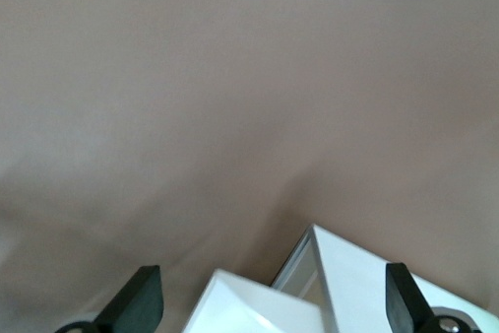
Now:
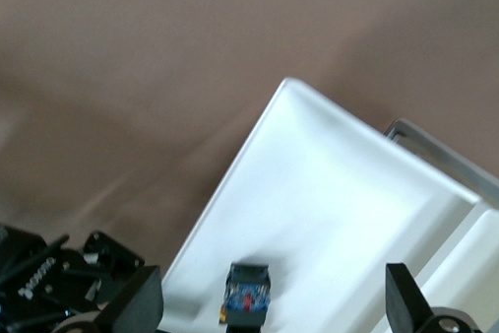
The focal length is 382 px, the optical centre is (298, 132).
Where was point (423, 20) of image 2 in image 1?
[325, 143]
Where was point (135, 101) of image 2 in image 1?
[87, 225]
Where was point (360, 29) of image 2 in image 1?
[272, 155]
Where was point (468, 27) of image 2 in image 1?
[365, 145]
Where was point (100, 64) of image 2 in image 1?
[55, 198]
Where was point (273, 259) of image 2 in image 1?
out of view
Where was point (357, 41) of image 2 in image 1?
[271, 165]
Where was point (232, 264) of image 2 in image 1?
out of view
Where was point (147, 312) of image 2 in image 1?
on the gripper
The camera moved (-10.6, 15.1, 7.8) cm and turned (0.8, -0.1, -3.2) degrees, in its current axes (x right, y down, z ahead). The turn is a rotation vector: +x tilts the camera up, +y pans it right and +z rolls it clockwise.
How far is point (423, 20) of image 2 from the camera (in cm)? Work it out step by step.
Same point in image 1: (325, 143)
Lens distortion: small
Corrected for the turn = (325, 143) rotated by (-0.8, 0.1, 3.2) degrees = (325, 150)
Parallax in y = 150 − 20 = 130 px
Pixels from centre = 150 − 132 = 18 px
Depth = (focal length × move down − pixels from centre × move ahead) / parallax = (382 × 15.1 − 18 × 7.8) / 130 = (5768.2 − 140.4) / 130 = 5627.8 / 130 = 43.3 cm
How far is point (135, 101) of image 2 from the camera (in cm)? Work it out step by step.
Same point in image 1: (87, 225)
Lens distortion: small
Corrected for the turn = (87, 225) rotated by (-0.8, 0.1, 3.2) degrees = (82, 219)
Parallax in y = 219 − 101 = 118 px
Pixels from centre = 219 − 132 = 87 px
Depth = (focal length × move down − pixels from centre × move ahead) / parallax = (382 × 15.1 − 87 × 7.8) / 118 = (5768.2 − 678.6) / 118 = 5089.6 / 118 = 43.1 cm
